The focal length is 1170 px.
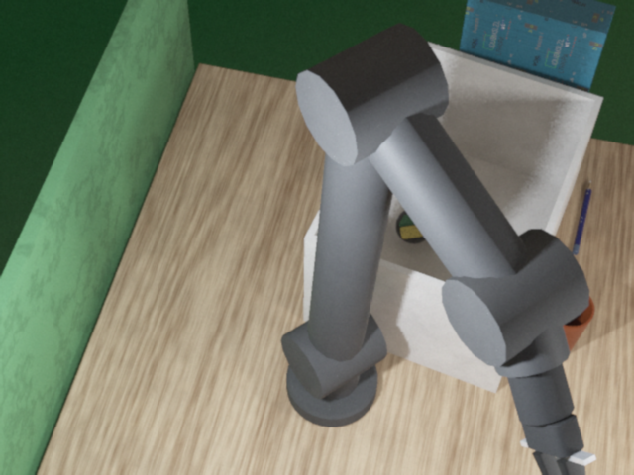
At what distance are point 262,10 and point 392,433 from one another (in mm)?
1917

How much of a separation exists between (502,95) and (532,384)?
2.368 feet

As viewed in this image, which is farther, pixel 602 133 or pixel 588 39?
pixel 602 133

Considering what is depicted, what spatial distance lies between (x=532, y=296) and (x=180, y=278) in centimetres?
78.2

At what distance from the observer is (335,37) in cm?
324.7

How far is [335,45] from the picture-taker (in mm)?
3230

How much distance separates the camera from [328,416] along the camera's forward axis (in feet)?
5.29

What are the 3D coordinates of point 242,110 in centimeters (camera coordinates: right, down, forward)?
(-12.6, -21.4, 196.2)

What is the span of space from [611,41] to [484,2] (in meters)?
1.71

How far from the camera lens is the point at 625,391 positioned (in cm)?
168.0

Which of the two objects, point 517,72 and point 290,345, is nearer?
point 290,345

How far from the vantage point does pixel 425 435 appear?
1636 millimetres

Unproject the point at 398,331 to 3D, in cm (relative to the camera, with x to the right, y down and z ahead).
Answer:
(11.5, 13.2, 164.7)

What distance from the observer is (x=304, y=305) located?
1699mm

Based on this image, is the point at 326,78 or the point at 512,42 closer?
the point at 326,78

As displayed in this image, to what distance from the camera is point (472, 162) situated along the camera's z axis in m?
1.90

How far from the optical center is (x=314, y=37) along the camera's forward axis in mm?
3245

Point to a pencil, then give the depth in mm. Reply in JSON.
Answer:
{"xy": [581, 220], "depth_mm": 1835}
